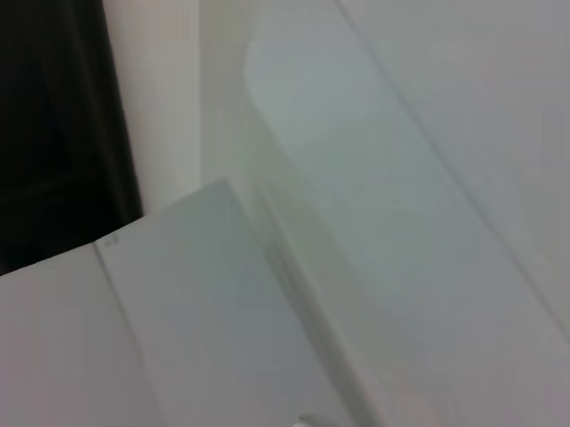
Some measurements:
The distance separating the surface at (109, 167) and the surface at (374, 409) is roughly 6.9 ft.
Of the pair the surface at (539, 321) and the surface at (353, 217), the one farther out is the surface at (353, 217).
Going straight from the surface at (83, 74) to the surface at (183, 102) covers 3.0 ft.
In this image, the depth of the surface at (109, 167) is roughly 9.7 ft.
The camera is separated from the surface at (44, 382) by 4.4 ft.
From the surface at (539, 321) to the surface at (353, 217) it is 1.2 ft.
